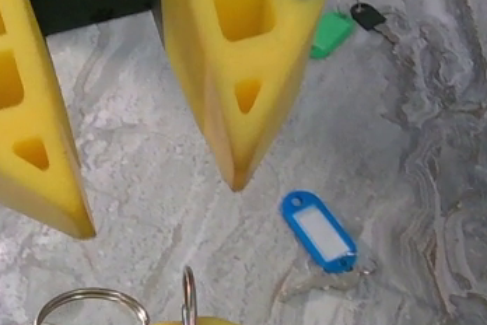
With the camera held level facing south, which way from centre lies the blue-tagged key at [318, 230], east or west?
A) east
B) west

B)

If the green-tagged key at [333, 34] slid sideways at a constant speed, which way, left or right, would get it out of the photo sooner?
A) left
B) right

B)

